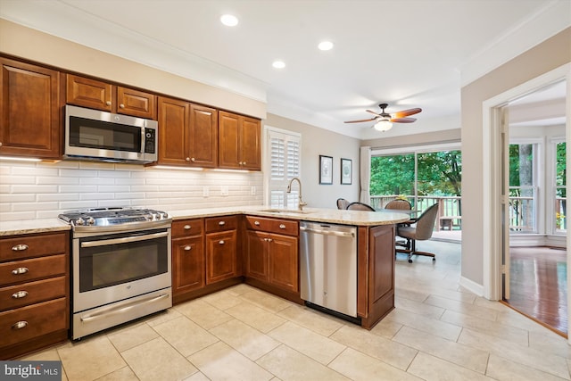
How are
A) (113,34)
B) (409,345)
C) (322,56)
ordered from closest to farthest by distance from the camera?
(409,345)
(113,34)
(322,56)

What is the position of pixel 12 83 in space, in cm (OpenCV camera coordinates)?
(-209, -82, 207)

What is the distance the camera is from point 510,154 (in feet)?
19.3

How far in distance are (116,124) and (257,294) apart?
2248mm

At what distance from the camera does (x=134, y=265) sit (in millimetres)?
2365

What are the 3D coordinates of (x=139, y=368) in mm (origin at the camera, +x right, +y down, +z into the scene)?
(-953, 1159, 1776)

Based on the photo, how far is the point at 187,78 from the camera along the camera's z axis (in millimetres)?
3143

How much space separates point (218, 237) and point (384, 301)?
181 centimetres

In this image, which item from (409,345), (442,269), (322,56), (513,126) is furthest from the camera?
(513,126)

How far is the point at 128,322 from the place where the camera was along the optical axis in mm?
2381

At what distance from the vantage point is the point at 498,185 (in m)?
2.88

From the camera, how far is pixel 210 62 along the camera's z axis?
3271mm

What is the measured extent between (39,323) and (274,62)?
10.7 ft

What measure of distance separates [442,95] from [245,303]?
437 centimetres

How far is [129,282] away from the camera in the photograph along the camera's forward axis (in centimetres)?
233

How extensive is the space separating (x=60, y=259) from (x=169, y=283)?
0.90m

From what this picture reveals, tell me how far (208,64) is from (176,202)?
5.62 feet

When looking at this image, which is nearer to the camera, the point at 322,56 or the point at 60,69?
the point at 60,69

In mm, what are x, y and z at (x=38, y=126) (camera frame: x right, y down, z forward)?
(-1986, -517, 2189)

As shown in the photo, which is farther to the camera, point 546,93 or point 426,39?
point 546,93

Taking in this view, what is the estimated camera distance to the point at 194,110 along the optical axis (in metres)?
3.19

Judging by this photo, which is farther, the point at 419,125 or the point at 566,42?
the point at 419,125

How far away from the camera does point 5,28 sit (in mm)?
2051
